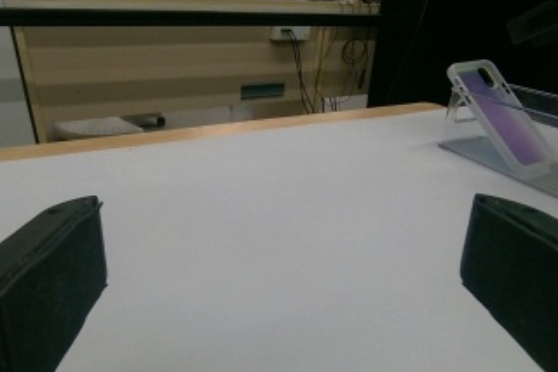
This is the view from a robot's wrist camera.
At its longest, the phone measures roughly 15.0 centimetres.
